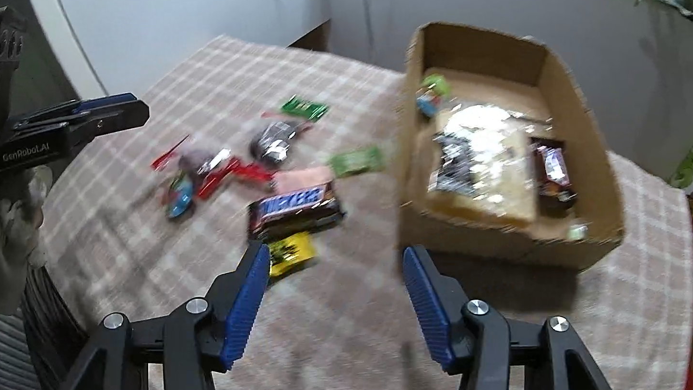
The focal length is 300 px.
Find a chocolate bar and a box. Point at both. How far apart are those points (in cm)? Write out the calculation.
Chocolate bar: pixel (309, 209), depth ≈ 20.9 cm
Box: pixel (509, 73), depth ≈ 30.2 cm
Difference in the image plane ≈ 27.6 cm
Depth difference = 30.2 − 20.9 = 9.3 cm
Distance = √(difference in the image plane² + depth difference²) = √(27.6² + 9.3²) = 29.1 cm
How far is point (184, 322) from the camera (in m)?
0.065
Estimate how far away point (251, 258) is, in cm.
10.1
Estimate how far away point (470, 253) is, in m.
0.172
